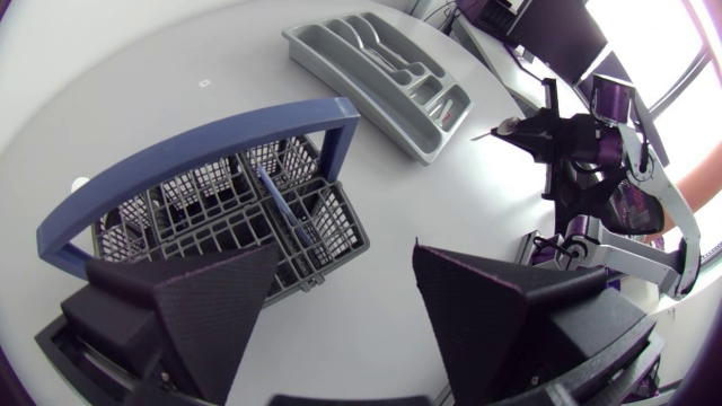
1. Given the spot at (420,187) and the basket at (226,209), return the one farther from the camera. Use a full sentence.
Of the spot at (420,187) and the basket at (226,209), the one with the larger depth is the spot at (420,187).
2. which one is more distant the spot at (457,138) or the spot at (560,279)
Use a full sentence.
In this photo, of the spot at (457,138) and the spot at (560,279), the more distant one is the spot at (457,138).
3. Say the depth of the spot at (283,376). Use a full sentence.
The camera is separated from the spot at (283,376) by 22.4 cm.
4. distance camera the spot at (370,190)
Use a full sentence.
The range from the camera to the spot at (370,190) is 37.1 cm.
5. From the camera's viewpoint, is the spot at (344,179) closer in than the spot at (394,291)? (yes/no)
No.
